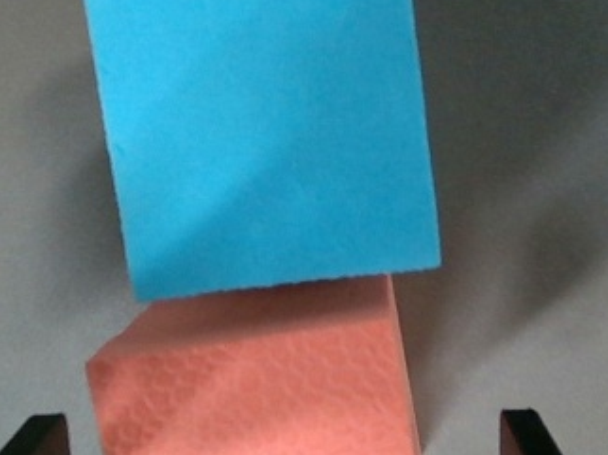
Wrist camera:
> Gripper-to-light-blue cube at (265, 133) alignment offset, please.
left: 0.1 inches, up: 2.7 inches
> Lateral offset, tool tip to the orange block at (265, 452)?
left: 0.1 inches
